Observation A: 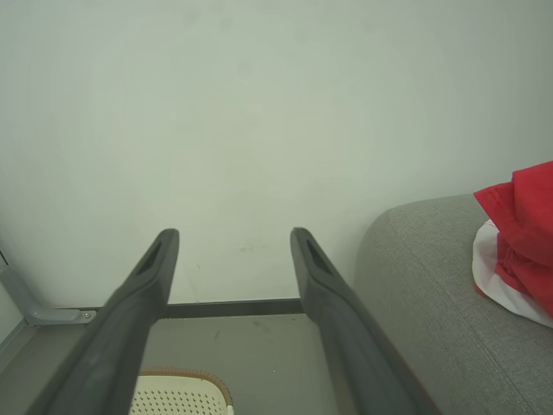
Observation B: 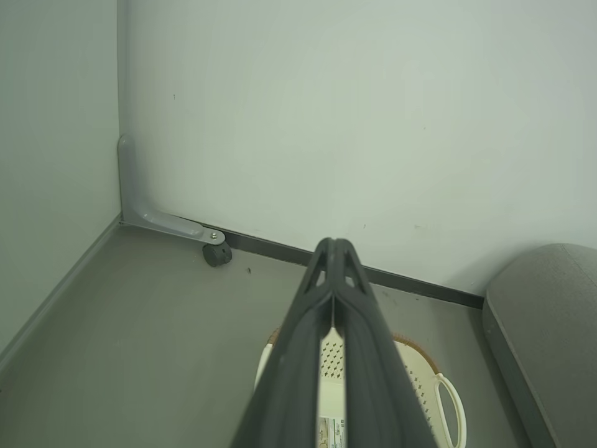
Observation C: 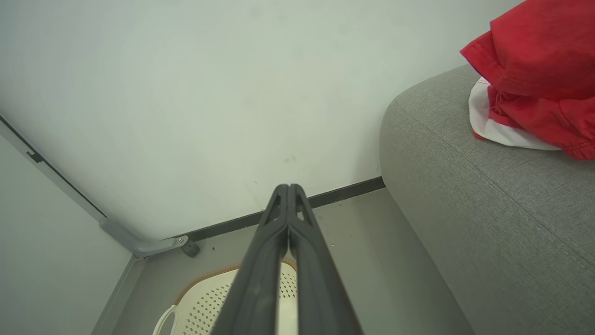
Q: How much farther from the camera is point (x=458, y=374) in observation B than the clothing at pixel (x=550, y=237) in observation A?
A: 0.413 metres.
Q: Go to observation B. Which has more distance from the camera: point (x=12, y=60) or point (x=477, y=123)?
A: Point (x=477, y=123).
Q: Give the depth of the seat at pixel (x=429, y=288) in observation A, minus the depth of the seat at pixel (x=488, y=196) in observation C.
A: 0.112 metres.
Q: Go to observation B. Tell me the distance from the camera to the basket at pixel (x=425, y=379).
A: 0.488 metres.
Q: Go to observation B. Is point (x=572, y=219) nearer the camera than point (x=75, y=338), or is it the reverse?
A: Point (x=75, y=338).
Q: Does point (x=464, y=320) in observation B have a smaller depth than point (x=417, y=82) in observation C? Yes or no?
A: No.
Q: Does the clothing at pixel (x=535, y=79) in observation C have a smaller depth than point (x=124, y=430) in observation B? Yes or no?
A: Yes.
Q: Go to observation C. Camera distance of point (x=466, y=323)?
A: 0.419 metres.
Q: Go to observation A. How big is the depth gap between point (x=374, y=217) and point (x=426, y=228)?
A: 0.178 metres.
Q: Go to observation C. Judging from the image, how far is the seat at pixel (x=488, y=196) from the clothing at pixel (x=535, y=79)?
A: 0.125 metres.
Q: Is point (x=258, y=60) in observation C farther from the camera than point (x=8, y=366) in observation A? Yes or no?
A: No.
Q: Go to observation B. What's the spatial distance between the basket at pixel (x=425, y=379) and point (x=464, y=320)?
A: 0.401 metres.
